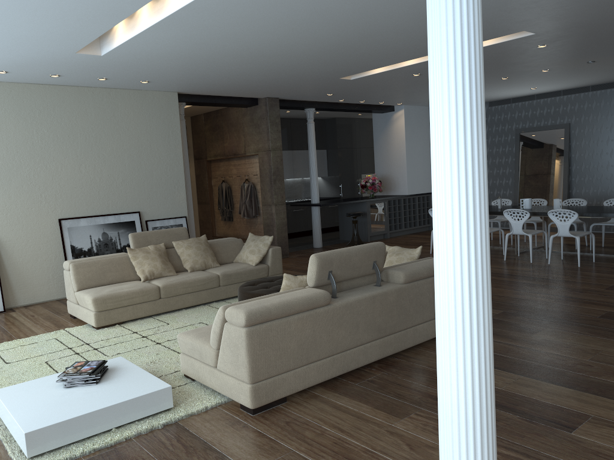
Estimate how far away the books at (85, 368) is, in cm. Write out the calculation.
Edge pixels: (60, 373), (103, 367)
Physical size ≈ 31.2 cm
Apparent size = sqrt((103 - 60)^2 + (373 - 367)^2) = 43 px
Focal length ≈ 530 px
Depth = focal length * physical size / apparent size = 530 * 31.2 / 43 = 384.6 cm
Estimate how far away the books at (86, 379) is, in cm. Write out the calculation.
Edge pixels: (58, 381), (107, 366)
Physical size ≈ 37.2 cm
Apparent size = sqrt((107 - 58)^2 + (381 - 366)^2) = 51 px
Depth = focal length * physical size / apparent size = 530 * 37.2 / 51 = 386.6 cm
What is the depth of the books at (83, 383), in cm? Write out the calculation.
Edge pixels: (63, 385), (99, 380)
Physical size ≈ 25.8 cm
Apparent size = sqrt((99 - 63)^2 + (385 - 380)^2) = 36 px
Depth = focal length * physical size / apparent size = 530 * 25.8 / 36 = 379.8 cm
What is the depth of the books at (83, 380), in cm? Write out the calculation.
Edge pixels: (64, 386), (108, 369)
Physical size ≈ 33.8 cm
Apparent size = sqrt((108 - 64)^2 + (386 - 369)^2) = 47 px
Depth = focal length * physical size / apparent size = 530 * 33.8 / 47 = 381.1 cm
